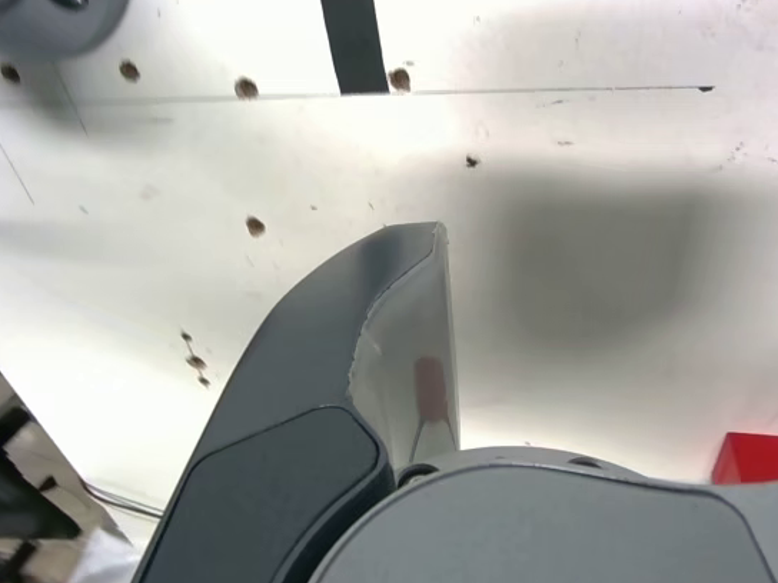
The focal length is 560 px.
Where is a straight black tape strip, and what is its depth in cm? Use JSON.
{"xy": [349, 15], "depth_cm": 20.2}
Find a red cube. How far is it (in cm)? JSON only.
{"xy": [765, 456], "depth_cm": 28.0}
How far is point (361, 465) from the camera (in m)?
0.068
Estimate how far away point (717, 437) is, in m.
0.298
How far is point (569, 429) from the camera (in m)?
0.313
